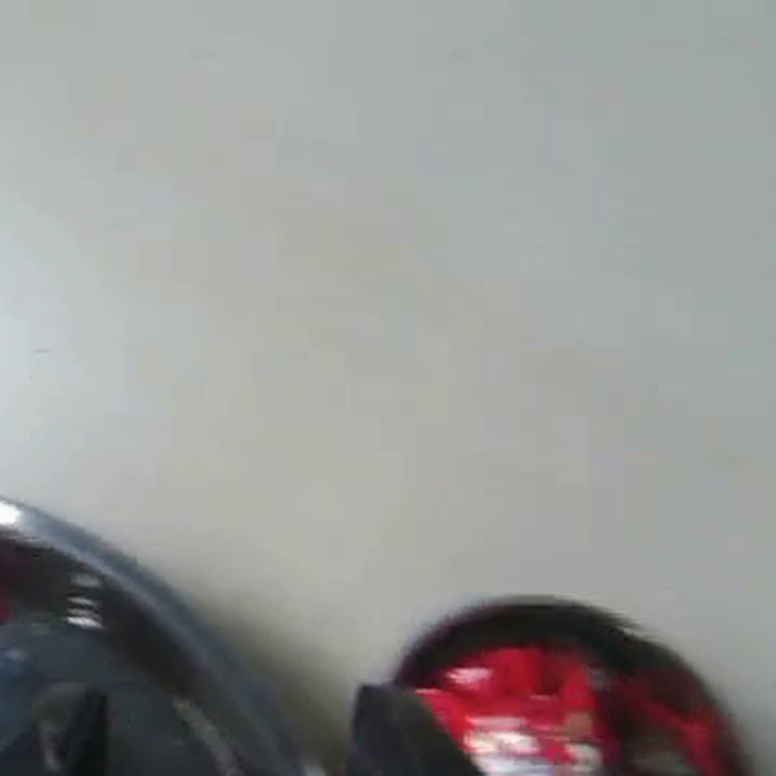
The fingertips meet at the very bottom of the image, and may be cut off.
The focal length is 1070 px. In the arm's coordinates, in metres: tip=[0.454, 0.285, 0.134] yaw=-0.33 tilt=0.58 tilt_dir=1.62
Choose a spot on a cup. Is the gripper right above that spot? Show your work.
Cup: at (568, 727)
Spot straight below the gripper: (364, 712)
Gap right in the image ≈ 0.042 m
Gap up in the image ≈ 0.002 m
Image right, in the arm's axes = (cos(yaw), sin(yaw)) = (cos(-0.33), sin(-0.33)) = (0.946, -0.324)
Image up, in the arm's axes = (-sin(yaw), cos(yaw)) = (0.324, 0.946)
Move = gap right * image right + gap up * image up = 0.042 * (0.946, -0.324) + 0.002 * (0.324, 0.946) = (0.040, -0.012) m
Target = tip + move = (0.454, 0.285) + (0.040, -0.012) = (0.494, 0.273) m
Length of the move = sqrt(0.040^2 + (-0.012)^2) = 0.042 m
Lined up (within 0.02 m)? 0.042 >= 0.02, so no
